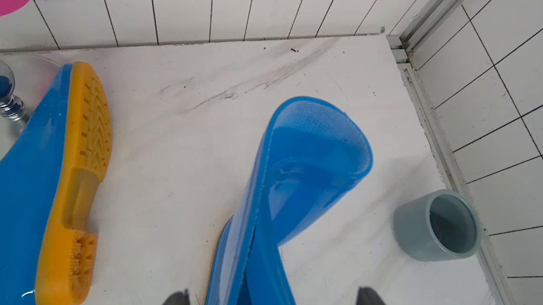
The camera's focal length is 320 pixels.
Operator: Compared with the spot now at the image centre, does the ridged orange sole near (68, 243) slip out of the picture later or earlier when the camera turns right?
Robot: earlier
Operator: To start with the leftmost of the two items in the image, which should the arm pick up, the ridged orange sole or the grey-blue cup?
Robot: the ridged orange sole
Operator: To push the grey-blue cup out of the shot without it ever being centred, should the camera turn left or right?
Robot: left
